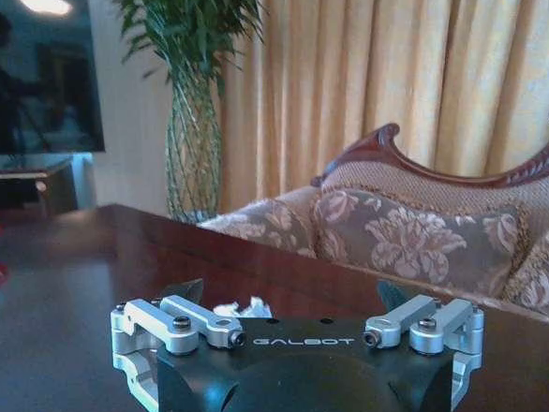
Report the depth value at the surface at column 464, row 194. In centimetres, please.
131.5 cm
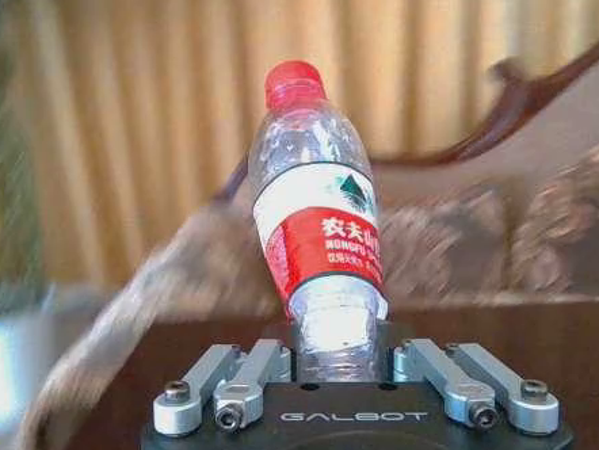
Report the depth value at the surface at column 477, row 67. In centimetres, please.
200.4 cm
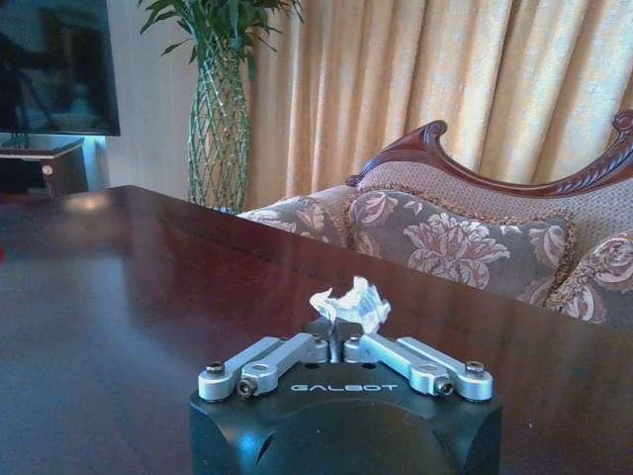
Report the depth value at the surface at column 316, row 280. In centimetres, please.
31.9 cm
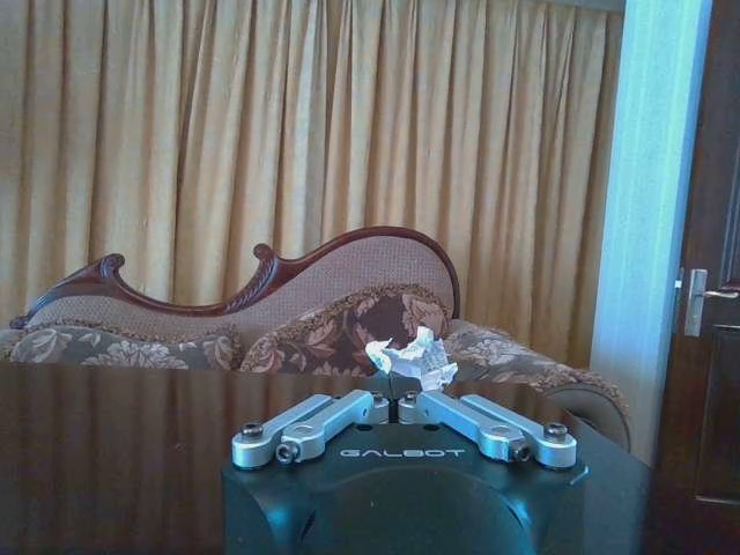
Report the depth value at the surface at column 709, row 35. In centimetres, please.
156.6 cm
